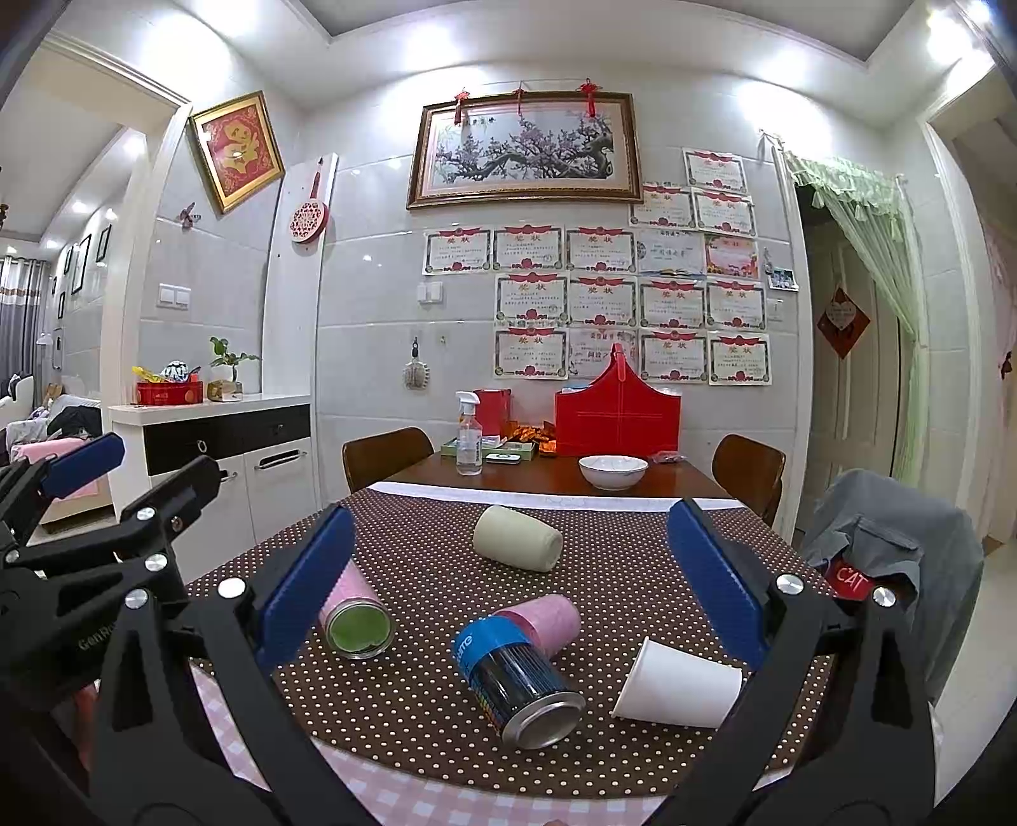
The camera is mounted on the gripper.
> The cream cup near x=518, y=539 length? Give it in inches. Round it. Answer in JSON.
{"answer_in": 5}
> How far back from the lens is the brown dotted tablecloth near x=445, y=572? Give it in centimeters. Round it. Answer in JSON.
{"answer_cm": 49}
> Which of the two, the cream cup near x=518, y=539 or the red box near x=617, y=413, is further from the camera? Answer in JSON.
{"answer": "red box"}
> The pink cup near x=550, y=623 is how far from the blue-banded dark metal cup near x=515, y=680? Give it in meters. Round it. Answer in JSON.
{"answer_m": 0.09}
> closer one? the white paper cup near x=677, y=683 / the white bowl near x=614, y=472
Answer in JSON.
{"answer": "white paper cup"}
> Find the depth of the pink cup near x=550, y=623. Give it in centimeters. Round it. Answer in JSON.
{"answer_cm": 30}
